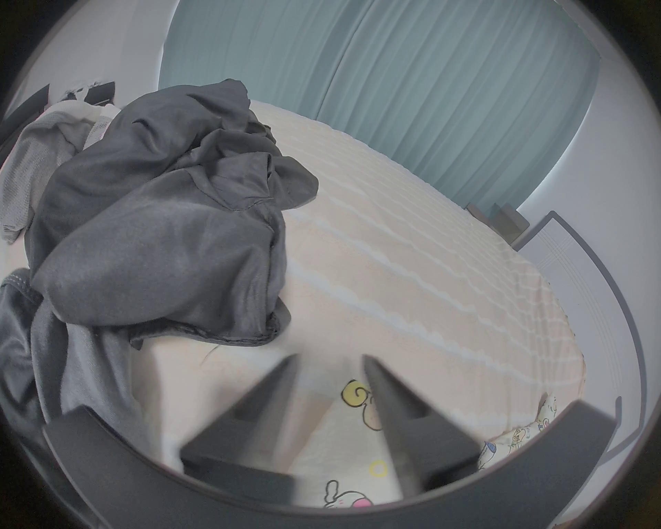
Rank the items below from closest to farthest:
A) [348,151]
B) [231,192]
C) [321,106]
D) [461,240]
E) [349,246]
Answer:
[231,192], [349,246], [461,240], [348,151], [321,106]

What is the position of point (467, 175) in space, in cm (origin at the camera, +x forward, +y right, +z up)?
(101.9, 100.4, 65.1)

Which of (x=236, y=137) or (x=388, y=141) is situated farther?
(x=388, y=141)

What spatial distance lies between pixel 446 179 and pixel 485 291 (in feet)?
3.832

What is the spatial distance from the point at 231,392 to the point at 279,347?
0.041 m

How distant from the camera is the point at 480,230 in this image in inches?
26.57

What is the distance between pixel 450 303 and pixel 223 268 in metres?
0.263

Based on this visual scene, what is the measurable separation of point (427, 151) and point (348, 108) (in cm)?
59.9

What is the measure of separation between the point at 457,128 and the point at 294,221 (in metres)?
1.363

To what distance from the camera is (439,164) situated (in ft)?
3.370

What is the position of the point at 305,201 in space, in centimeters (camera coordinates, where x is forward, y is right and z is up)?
(22.7, -3.3, 8.3)

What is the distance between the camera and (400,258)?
23.2cm

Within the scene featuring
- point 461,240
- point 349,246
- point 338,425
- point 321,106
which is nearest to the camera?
point 338,425

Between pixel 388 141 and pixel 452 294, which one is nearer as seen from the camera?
pixel 452 294

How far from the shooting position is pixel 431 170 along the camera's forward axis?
1.071m

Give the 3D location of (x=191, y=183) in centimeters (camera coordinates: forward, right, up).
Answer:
(9.2, -9.0, 5.3)

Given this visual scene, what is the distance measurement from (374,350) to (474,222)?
0.961 meters

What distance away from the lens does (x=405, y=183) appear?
554 mm

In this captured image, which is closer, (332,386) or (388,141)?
(332,386)

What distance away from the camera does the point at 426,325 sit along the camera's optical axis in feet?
0.562

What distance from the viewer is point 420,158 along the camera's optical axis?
1.039 m

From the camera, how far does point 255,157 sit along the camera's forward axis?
0.144 meters

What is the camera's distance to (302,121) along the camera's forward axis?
632 millimetres
